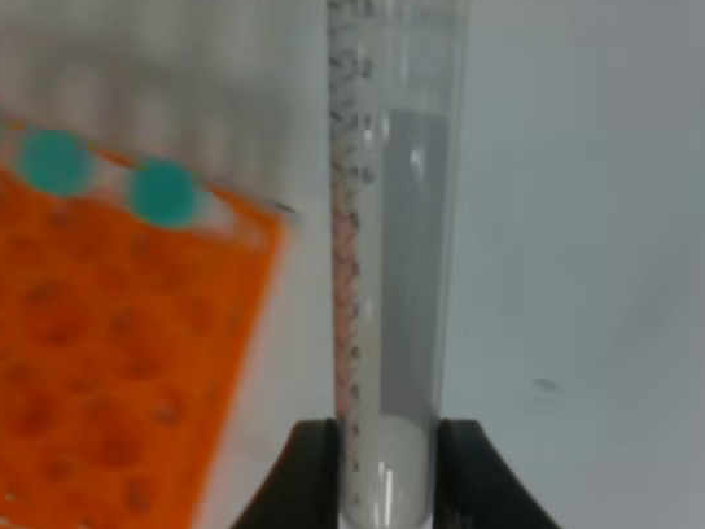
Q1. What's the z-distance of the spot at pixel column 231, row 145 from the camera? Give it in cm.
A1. roughly 35.9 cm

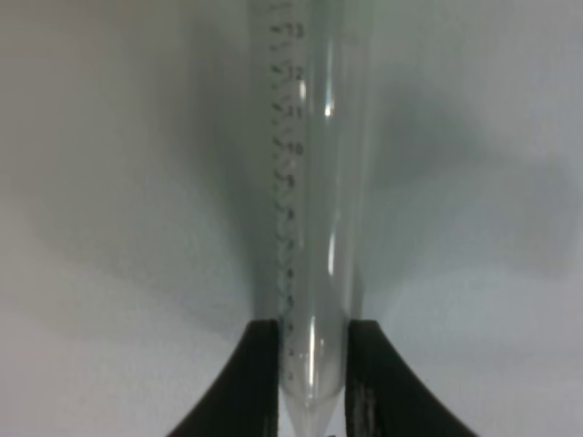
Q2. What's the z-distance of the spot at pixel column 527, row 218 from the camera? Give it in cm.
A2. roughly 11.6 cm

